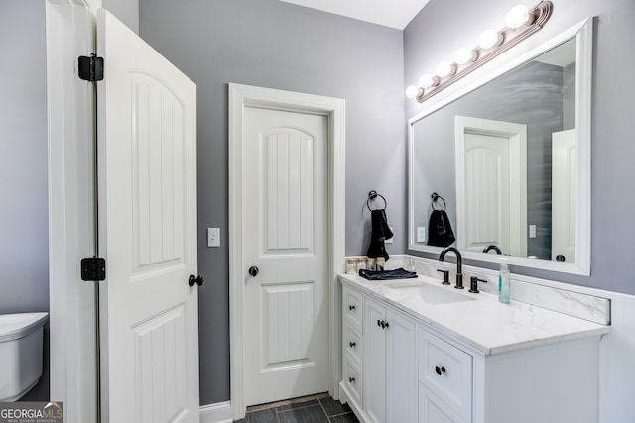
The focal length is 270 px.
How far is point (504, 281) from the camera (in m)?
1.246
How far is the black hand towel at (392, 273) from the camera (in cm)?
179.1
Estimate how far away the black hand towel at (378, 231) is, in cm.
193.4
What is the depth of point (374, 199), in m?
2.006
